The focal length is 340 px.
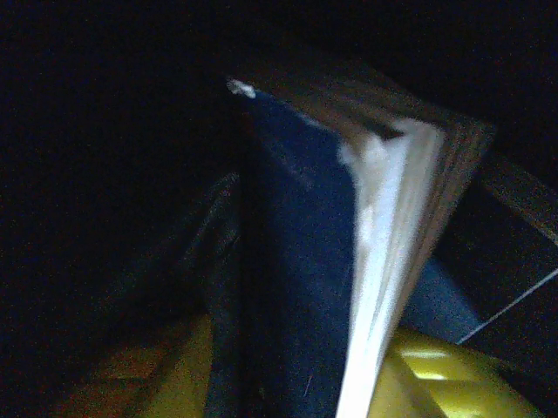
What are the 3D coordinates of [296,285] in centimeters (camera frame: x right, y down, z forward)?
(0.6, 2.2, 10.0)

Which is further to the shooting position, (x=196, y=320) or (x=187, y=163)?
(x=187, y=163)

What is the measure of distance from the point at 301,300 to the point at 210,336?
0.090 feet

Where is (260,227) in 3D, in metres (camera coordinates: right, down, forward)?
(-0.005, 0.006, 0.107)

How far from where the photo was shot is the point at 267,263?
4.28 inches

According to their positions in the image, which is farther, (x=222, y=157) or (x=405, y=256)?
(x=222, y=157)

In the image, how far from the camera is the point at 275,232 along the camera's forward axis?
101mm

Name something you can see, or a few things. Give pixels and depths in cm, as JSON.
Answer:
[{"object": "dark blue book", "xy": [296, 261], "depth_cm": 9.8}]

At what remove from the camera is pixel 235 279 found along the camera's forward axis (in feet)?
0.400

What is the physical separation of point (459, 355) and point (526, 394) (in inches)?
0.52

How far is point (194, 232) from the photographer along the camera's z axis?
0.361ft

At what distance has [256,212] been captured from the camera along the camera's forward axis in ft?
0.351

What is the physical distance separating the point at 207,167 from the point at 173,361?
61mm

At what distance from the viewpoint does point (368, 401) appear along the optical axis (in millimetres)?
77

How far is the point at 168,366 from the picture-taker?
0.065m

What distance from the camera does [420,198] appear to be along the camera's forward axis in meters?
0.065

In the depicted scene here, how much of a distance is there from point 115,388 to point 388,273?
5.5 cm

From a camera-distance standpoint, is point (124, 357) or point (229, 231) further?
point (229, 231)
